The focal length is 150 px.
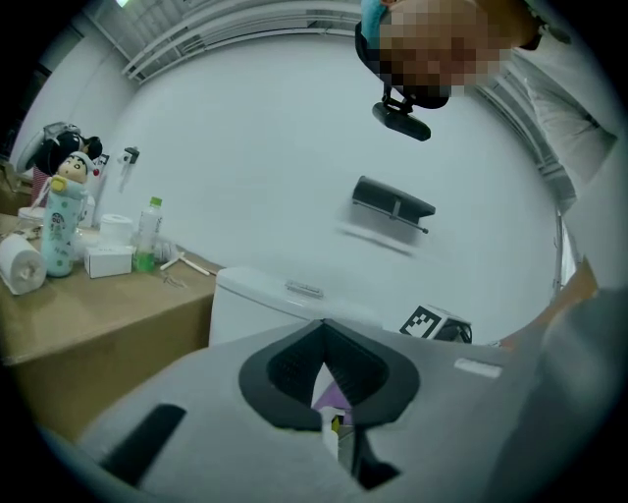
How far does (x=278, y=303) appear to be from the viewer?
0.858 feet

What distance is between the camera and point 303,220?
0.53m

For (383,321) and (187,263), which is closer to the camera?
(187,263)

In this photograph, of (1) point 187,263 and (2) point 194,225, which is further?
(2) point 194,225

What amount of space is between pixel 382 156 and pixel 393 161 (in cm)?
5.4

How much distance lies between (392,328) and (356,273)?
0.28 m

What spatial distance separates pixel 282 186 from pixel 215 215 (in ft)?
0.99

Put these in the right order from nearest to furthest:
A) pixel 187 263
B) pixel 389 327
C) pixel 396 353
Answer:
pixel 396 353 → pixel 187 263 → pixel 389 327

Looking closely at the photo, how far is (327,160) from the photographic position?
0.53 meters

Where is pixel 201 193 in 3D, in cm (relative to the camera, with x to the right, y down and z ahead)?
(-52.0, -24.6, 53.5)

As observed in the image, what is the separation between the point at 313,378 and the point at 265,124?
84.3 cm

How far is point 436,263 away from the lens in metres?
0.52

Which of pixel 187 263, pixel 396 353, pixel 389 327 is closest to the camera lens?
pixel 396 353

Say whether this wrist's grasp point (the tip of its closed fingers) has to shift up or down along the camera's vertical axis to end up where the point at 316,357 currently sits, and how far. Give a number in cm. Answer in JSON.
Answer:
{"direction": "down", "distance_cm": 2.5}

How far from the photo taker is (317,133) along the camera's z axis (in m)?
0.54

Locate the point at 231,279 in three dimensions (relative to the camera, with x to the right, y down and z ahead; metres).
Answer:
(-0.175, 0.062, 0.267)

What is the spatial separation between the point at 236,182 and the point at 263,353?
64.9cm

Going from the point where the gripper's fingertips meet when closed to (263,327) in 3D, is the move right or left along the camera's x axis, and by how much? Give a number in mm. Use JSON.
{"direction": "left", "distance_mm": 118}

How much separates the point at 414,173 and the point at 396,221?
9.54 inches

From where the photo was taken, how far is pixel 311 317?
0.26m

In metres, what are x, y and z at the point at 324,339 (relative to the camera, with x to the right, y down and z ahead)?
(0.004, 0.067, 0.098)

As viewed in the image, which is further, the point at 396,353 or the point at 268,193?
the point at 268,193

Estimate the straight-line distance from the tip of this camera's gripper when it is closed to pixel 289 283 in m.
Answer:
0.22

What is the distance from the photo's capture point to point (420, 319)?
17.7 cm

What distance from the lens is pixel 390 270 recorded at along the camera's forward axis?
0.52m

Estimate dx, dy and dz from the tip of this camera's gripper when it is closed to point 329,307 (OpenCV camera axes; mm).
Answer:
(13, 66, 174)

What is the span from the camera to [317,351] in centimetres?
9.4
